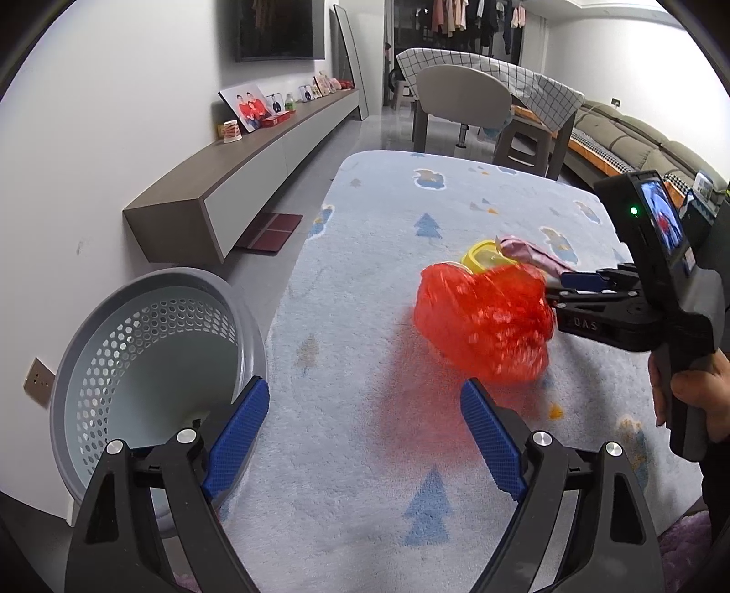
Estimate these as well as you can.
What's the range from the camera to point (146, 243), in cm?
approximately 62.2 centimetres

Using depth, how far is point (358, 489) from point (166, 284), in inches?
approximately 10.8 inches

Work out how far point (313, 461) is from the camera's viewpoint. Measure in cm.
approximately 15.7 centimetres

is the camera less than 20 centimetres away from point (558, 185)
no

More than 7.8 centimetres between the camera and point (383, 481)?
yes

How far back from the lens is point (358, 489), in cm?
approximately 14.6 centimetres

